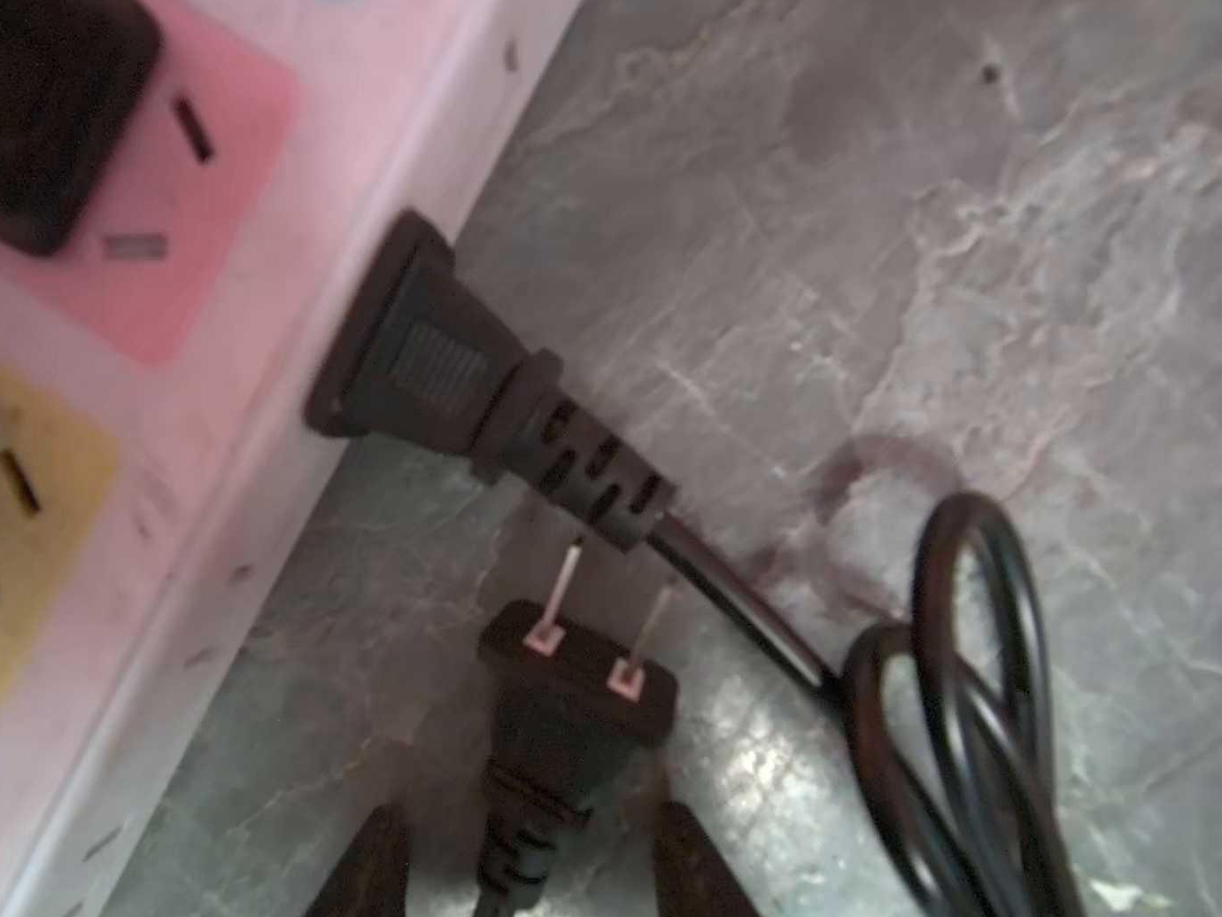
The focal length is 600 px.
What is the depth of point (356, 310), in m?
0.069
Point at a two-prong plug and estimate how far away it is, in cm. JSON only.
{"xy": [584, 705], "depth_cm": 8.1}
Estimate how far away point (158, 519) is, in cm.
6.7
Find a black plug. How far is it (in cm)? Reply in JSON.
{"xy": [431, 376], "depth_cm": 7.3}
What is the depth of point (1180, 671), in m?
0.092
